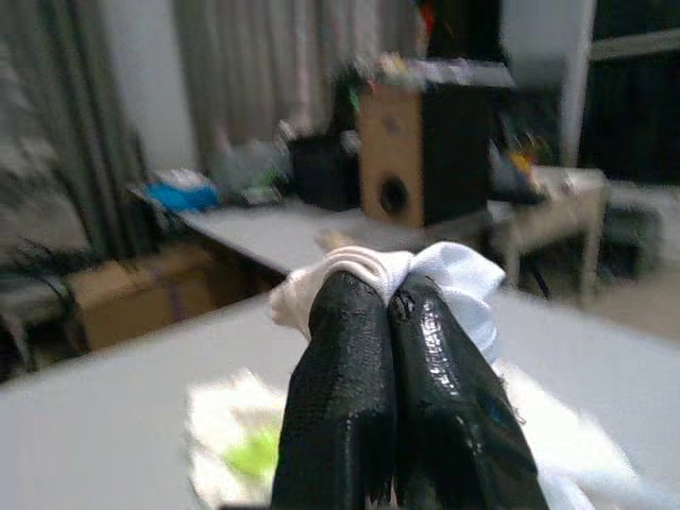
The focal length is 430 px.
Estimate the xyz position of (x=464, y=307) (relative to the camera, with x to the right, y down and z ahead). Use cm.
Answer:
(3.1, 1.2, 10.7)

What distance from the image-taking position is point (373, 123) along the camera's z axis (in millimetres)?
1036

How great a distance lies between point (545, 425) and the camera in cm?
41.2

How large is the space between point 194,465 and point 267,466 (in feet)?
0.240

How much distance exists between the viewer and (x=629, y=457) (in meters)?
0.391

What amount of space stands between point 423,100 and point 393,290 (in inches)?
35.43

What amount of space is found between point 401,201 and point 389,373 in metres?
0.986

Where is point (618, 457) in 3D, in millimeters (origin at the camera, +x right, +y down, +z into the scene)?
(255, 181, 389)

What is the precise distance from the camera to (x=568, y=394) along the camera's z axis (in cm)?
47.4

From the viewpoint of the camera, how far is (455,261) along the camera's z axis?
4.41 inches

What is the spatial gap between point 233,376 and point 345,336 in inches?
20.71

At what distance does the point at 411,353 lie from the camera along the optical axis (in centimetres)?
6.9

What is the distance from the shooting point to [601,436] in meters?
0.413

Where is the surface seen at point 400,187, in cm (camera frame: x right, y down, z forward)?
(14.2, -16.7, 101.9)

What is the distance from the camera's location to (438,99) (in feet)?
3.029

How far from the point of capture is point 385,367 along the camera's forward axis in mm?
65

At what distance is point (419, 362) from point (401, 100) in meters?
0.957
